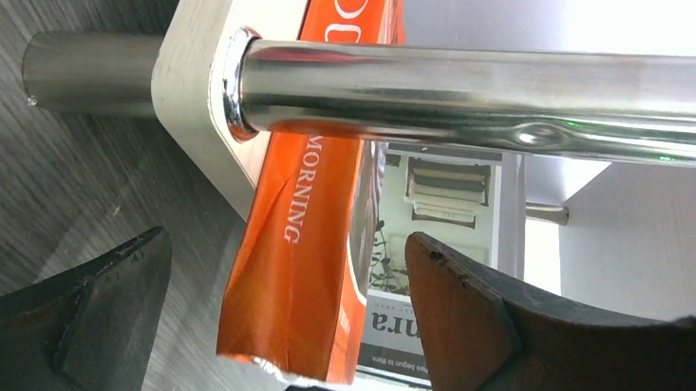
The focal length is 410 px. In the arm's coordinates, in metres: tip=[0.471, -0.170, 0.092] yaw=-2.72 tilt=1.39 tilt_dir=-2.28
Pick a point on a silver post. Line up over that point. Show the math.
Silver post: at (460, 91)
Going straight down, the gripper lands at: (109, 216)
Gap right in the image ≈ -0.025 m (as if seen from straight overhead; perspective puts the point's pixel right of the landing spot)
Gap up in the image ≈ 0.059 m
Image right, in the arm's axes = (cos(yaw), sin(yaw)) = (cos(-2.72), sin(-2.72)) = (-0.912, -0.409)
Image up, in the arm's axes = (-sin(yaw), cos(yaw)) = (0.409, -0.912)
Move = gap right × image right + gap up × image up = -0.025 × (-0.912, -0.409) + 0.059 × (0.409, -0.912) = (0.047, -0.044) m
Target = tip + move = (0.471, -0.170) + (0.047, -0.044) = (0.518, -0.214) m
Length of the move = √(0.047² + (-0.044)²) = 0.064 m
Lined up before moving (within 0.02 m)? 0.064 ≥ 0.02, so no
